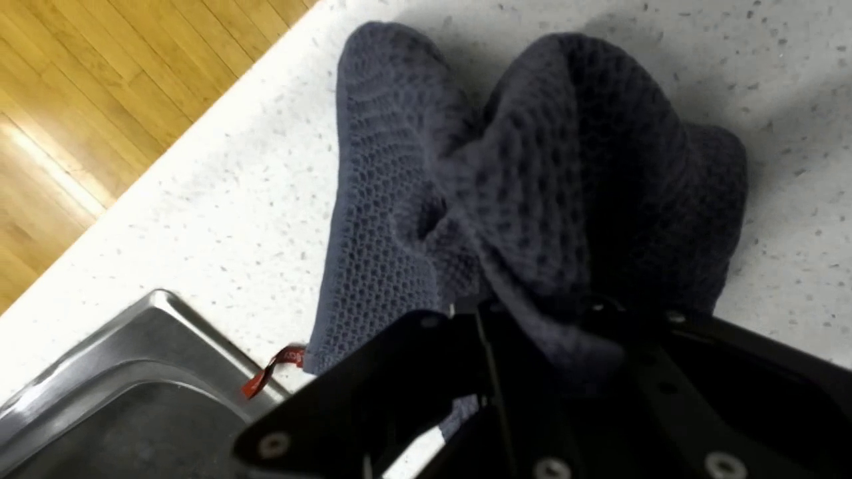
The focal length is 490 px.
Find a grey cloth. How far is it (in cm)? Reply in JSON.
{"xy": [560, 197], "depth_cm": 11.6}
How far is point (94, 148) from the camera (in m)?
1.26
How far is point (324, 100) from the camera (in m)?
0.19
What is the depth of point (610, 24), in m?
0.16
